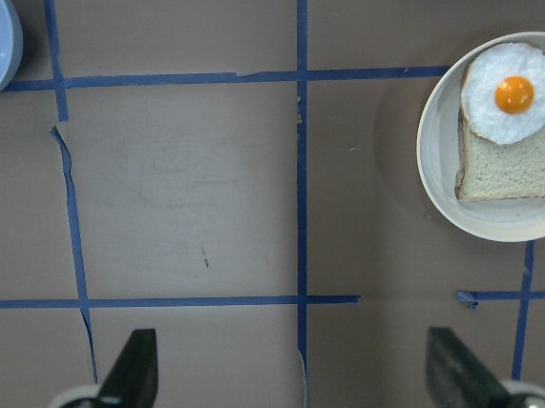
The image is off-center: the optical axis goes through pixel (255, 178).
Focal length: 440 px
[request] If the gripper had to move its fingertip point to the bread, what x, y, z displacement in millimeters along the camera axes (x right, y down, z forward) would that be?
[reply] (249, -67, 274)
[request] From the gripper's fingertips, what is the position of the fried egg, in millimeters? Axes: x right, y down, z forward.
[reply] (220, -139, 243)
